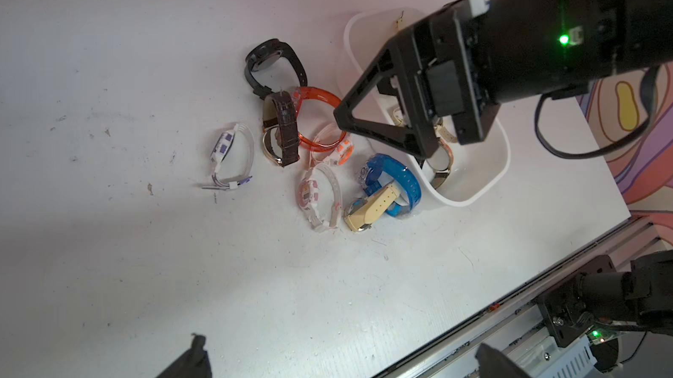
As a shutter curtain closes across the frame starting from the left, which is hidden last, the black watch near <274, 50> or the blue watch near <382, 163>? the blue watch
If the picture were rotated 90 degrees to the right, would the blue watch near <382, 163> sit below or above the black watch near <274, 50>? below
